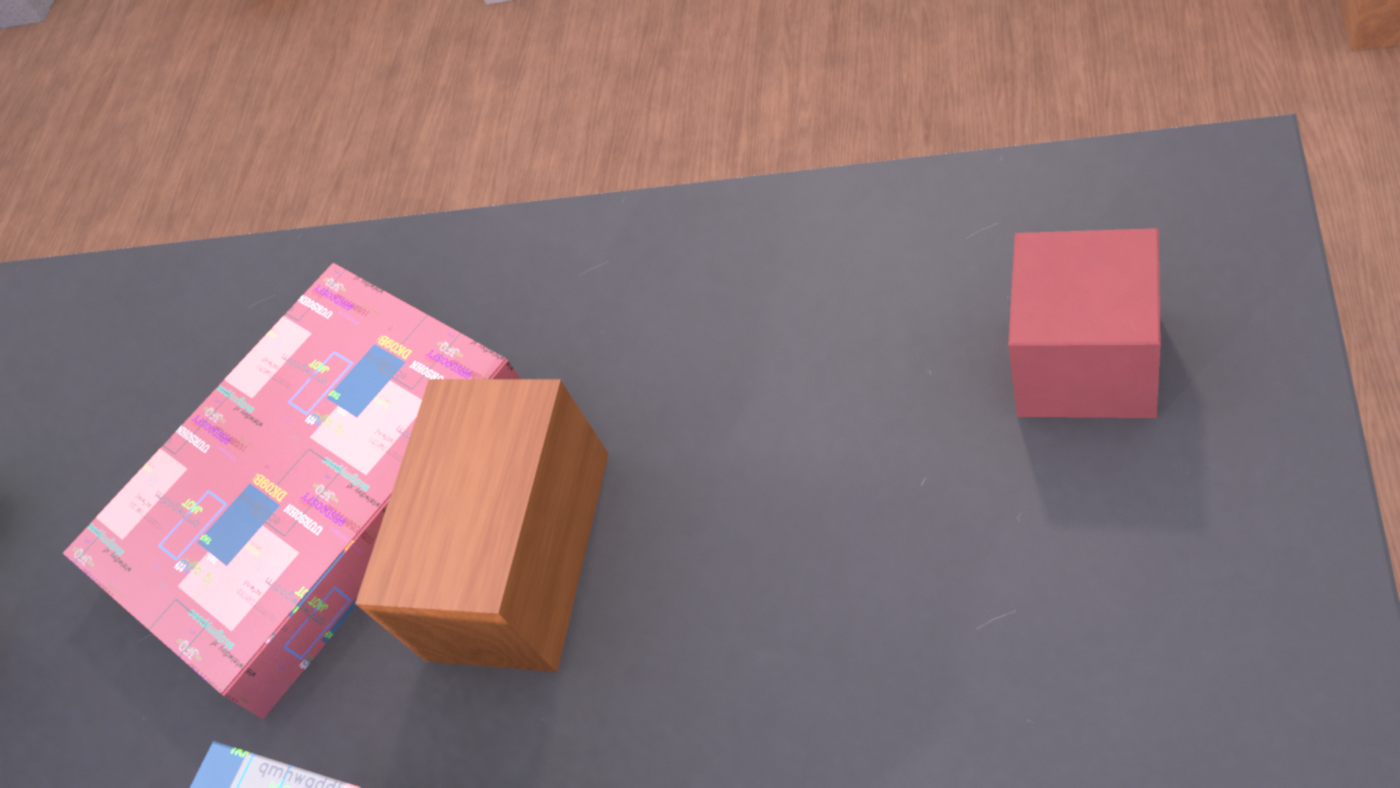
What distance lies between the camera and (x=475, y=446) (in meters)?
0.49

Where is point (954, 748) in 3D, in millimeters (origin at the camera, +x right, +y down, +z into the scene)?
(88, 122, 440)

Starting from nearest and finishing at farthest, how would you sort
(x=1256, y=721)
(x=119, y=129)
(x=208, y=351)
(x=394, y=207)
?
(x=1256, y=721), (x=208, y=351), (x=394, y=207), (x=119, y=129)

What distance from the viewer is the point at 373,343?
1.883 feet

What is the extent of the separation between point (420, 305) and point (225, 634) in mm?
185

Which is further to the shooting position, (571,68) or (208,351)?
(571,68)

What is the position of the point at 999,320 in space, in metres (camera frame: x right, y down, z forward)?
(0.123, -0.030, 0.528)

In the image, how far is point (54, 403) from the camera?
65.1 cm

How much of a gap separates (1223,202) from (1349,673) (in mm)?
203

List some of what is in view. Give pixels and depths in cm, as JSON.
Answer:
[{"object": "block", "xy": [487, 524], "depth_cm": 46.9}, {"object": "book", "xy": [277, 488], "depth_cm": 54.4}]

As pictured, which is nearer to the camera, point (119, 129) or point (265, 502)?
point (265, 502)

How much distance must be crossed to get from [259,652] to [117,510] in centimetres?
11.3

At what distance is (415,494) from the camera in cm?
48.6

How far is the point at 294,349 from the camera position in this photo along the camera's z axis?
0.58m

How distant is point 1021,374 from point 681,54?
1.43m

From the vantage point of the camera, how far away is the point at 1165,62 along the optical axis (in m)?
1.58

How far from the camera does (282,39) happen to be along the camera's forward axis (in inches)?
82.43

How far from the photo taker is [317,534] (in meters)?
0.53
